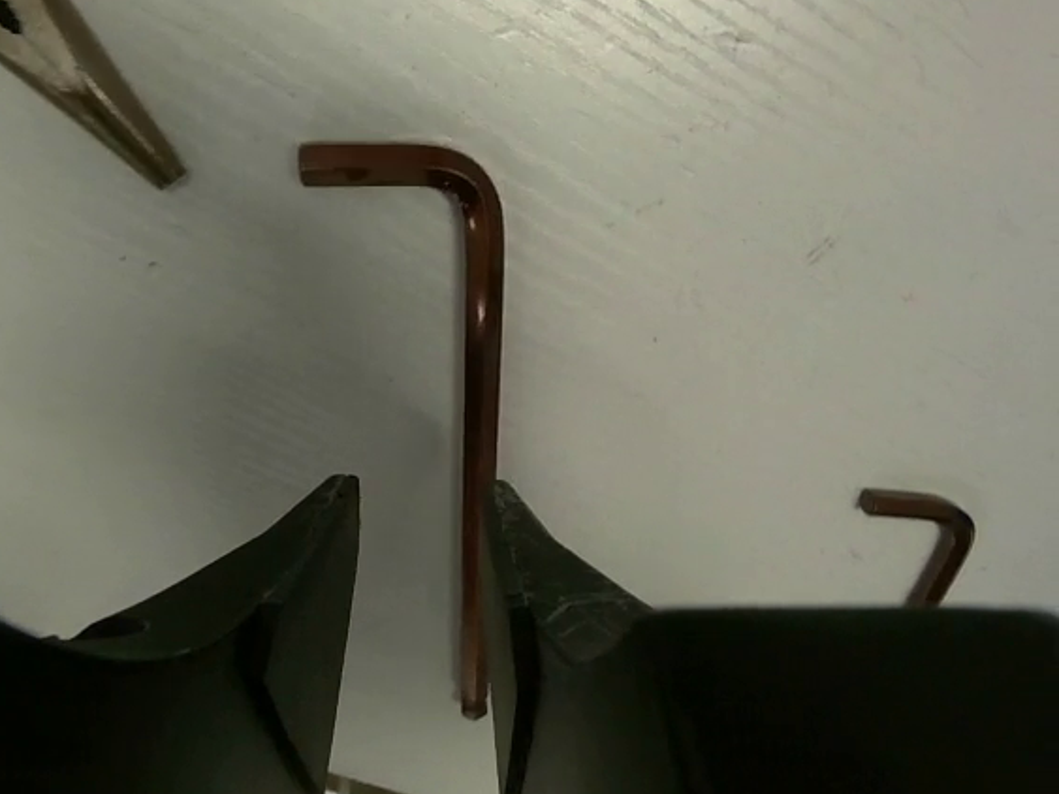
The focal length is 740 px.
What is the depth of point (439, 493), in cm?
18.5
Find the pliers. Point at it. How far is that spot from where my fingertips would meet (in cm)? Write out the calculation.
Where the fingertips would meet: at (416, 495), depth: about 14.9 cm
Pliers: at (63, 66), depth: about 12.9 cm
Forward = object depth - fingertip depth = 12.9 - 14.9 = -2.0 cm
Right of the fingertips: about -6.2 cm
Down from the fingertips: about -7.8 cm
Distance = sqrt(forward^2 + right^2 + down^2) = sqrt((-2.0)^2 + (-6.2)^2 + (-7.8)^2) = 10.2 cm
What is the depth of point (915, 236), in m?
0.161
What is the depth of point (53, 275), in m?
0.155
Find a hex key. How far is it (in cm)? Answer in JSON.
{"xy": [480, 424], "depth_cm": 17.4}
